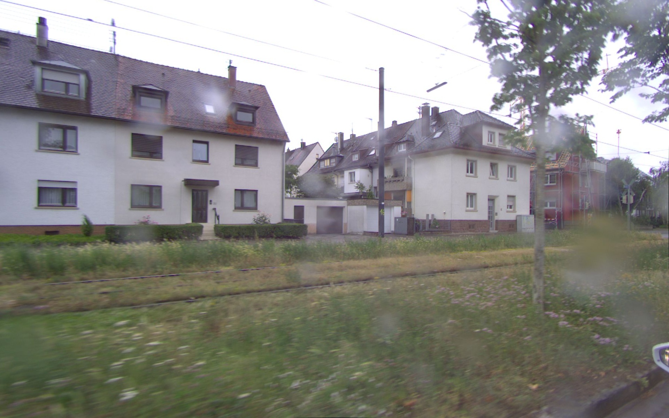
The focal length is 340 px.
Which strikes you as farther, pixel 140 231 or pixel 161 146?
pixel 161 146

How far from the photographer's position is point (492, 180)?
101ft

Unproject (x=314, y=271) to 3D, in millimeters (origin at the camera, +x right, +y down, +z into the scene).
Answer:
(-561, 1407, 8408)

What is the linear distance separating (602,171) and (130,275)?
56723mm

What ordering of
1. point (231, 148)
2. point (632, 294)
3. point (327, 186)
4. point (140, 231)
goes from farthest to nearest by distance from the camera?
1. point (327, 186)
2. point (231, 148)
3. point (140, 231)
4. point (632, 294)

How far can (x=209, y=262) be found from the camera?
32.1 ft

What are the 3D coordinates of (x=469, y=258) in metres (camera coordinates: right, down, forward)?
(4.34, 1.48, 11.26)

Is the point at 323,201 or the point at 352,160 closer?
the point at 323,201

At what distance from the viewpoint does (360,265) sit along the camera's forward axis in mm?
9549

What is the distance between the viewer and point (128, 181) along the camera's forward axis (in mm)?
19152

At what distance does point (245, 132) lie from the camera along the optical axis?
22.0m

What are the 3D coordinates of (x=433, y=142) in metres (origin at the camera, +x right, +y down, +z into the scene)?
(8.20, -5.60, 29.03)

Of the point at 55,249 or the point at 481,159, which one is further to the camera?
the point at 481,159

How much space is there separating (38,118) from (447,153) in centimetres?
2642

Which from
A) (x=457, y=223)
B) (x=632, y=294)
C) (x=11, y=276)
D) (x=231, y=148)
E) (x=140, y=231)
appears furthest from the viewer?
(x=457, y=223)

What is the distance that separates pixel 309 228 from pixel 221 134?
28.9 ft

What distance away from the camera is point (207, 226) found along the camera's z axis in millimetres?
20504

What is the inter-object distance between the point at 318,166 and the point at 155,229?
3133 centimetres

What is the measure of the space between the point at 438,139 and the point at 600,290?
26.0 m

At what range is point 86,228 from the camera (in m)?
16.6

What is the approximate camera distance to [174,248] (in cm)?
1025

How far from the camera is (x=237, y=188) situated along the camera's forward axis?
22505 millimetres

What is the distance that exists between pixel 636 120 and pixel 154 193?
21481mm
